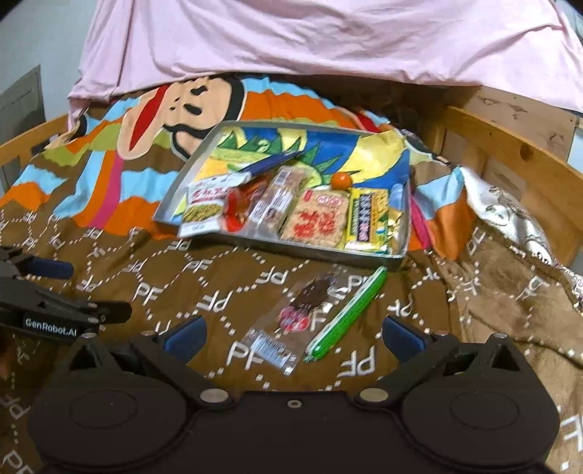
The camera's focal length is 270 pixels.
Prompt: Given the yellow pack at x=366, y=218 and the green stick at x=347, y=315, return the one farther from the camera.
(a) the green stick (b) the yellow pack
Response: b

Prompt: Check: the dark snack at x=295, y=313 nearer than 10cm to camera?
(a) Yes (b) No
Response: b

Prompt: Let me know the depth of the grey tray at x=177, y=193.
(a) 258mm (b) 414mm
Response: b

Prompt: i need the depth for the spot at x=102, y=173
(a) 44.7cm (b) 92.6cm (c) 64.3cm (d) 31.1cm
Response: a

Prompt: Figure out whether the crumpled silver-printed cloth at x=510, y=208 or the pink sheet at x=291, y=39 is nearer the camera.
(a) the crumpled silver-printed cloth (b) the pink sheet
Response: a

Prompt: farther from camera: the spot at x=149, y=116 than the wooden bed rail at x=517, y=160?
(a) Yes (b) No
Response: a

